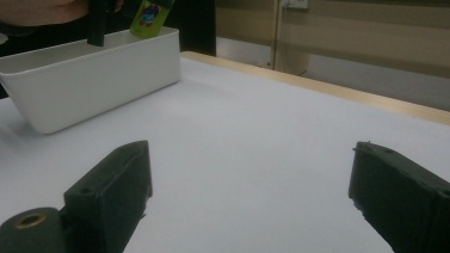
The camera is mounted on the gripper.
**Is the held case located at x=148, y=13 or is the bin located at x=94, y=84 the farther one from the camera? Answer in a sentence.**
Of the pair the held case located at x=148, y=13 and the bin located at x=94, y=84, the one farther out is the held case.

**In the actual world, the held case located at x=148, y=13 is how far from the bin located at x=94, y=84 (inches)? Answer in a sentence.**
distance from the held case located at x=148, y=13 to the bin located at x=94, y=84 is roughly 6.2in

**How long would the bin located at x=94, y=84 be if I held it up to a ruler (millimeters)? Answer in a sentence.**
At full length, the bin located at x=94, y=84 measures close to 261mm.

